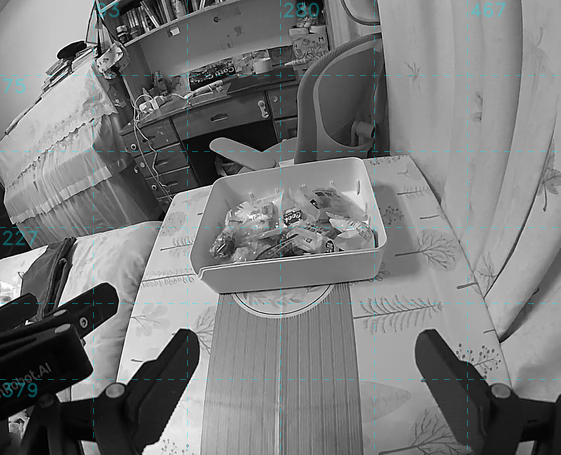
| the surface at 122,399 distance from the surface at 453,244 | 21.3 in |
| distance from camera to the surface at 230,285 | 18.5 in |
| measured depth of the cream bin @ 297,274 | 17.1 in |
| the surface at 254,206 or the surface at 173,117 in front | the surface at 254,206 |
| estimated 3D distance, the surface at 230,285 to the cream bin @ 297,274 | 4.8 in |
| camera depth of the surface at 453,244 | 17.9 in |
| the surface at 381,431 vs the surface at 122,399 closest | the surface at 122,399 |
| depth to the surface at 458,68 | 12.3 in |
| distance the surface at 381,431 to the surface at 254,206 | 18.6 in |
